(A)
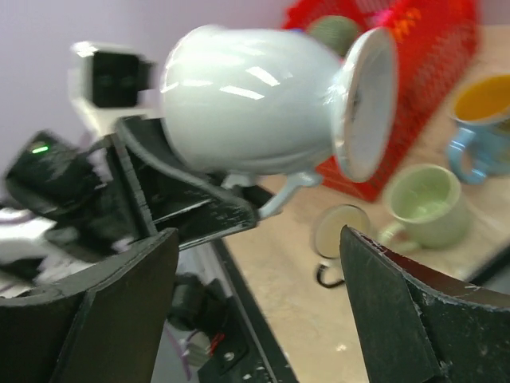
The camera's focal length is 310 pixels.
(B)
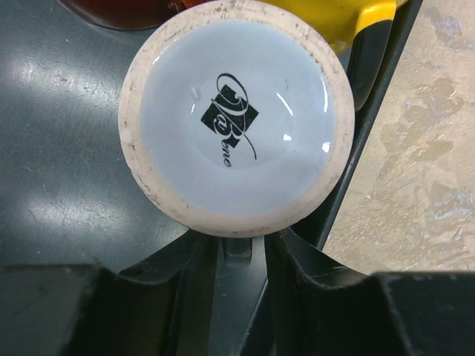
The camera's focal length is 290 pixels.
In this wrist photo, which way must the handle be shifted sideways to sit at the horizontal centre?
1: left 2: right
1: left
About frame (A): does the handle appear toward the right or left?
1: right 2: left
1: right
